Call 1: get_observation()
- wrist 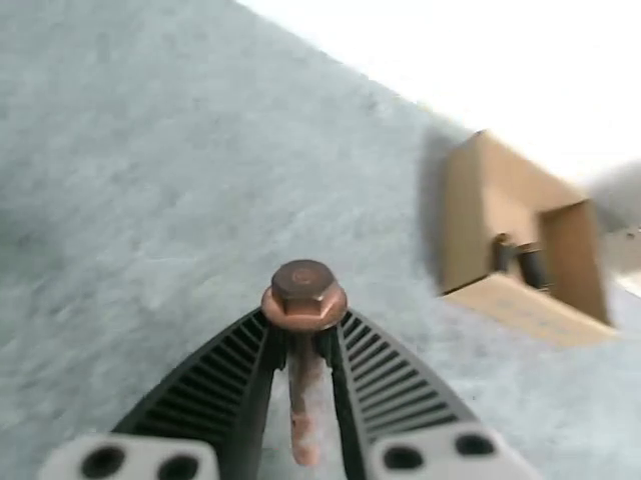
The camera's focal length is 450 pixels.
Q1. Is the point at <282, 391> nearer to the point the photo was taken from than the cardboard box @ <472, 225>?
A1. Yes

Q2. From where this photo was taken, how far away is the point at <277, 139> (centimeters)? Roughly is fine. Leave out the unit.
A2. 35

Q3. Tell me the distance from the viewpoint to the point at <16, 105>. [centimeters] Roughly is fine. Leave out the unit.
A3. 26

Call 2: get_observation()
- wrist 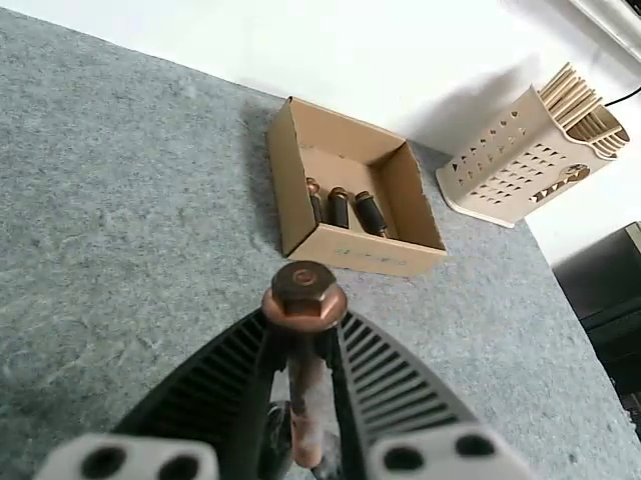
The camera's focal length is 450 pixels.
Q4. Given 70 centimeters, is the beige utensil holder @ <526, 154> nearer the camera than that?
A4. Yes

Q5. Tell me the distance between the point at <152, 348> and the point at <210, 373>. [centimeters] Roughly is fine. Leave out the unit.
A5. 20

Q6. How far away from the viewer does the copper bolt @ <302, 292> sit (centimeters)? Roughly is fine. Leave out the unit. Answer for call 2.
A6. 12

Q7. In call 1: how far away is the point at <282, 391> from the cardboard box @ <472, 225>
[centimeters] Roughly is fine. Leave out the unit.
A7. 20

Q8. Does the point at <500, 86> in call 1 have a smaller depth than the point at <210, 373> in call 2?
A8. No

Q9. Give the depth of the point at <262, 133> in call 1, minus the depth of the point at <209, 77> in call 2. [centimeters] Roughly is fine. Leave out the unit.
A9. -11

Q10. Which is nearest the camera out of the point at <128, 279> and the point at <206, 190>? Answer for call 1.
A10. point at <128, 279>

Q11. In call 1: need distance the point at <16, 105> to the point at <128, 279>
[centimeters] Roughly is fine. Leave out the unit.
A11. 12

